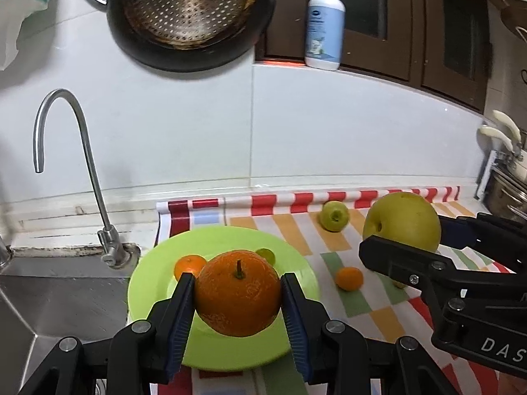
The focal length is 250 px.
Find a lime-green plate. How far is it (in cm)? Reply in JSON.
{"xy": [223, 353], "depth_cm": 20.9}
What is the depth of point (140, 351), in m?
0.067
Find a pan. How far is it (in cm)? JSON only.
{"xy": [190, 9], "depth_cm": 22.7}
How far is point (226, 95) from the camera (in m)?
0.339
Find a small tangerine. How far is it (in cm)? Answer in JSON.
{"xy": [188, 265], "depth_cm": 27.8}
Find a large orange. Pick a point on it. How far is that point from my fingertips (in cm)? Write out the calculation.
Where the fingertips would meet: at (237, 281), depth ≈ 13.1 cm
Large orange: at (238, 306), depth ≈ 9.5 cm
Ahead = object depth − fingertip depth = 9.5 − 13.1 = -3.6 cm
Right of the fingertips ≈ 0.0 cm
Down from the fingertips ≈ 0.1 cm
Total distance = √(ahead² + right² + down²) = √((-3.6)² + 0.0² + 0.1²) = 3.6 cm
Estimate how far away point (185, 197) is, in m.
0.400
